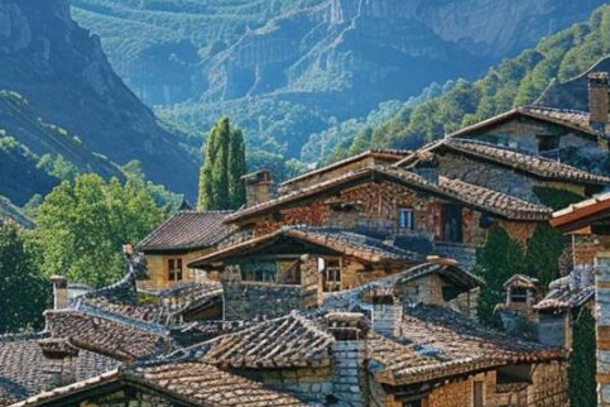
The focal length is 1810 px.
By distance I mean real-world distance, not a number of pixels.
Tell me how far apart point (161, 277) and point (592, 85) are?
21.1 meters

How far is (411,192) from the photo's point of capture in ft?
175

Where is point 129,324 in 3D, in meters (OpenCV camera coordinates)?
(-4.71, 3.24, 48.53)

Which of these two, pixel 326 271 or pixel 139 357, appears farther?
pixel 326 271

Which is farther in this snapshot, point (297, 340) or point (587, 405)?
point (587, 405)

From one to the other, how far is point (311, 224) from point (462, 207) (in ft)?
17.3

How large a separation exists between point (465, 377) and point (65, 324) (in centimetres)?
1628

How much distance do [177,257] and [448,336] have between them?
3996 centimetres

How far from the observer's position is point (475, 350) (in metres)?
36.5

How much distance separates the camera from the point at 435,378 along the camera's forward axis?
33.4 meters

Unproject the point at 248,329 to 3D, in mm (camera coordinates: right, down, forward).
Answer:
(-1038, 2292, 33029)

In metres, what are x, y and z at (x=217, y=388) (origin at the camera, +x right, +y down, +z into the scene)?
(-1.41, 2.98, 29.21)

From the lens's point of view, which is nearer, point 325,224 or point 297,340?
point 297,340

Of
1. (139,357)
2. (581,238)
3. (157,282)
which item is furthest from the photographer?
(157,282)

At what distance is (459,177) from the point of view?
56.3m

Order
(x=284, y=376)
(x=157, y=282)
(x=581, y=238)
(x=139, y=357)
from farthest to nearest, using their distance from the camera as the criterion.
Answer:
1. (x=157, y=282)
2. (x=581, y=238)
3. (x=139, y=357)
4. (x=284, y=376)

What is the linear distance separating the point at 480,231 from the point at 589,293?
1179cm

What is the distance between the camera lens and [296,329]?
105 ft

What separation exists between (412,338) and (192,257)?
3807 cm

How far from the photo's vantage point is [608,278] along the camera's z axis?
22125mm

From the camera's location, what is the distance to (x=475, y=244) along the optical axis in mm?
52067

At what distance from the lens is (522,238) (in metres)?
51.8

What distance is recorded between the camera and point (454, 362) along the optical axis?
34.5 m
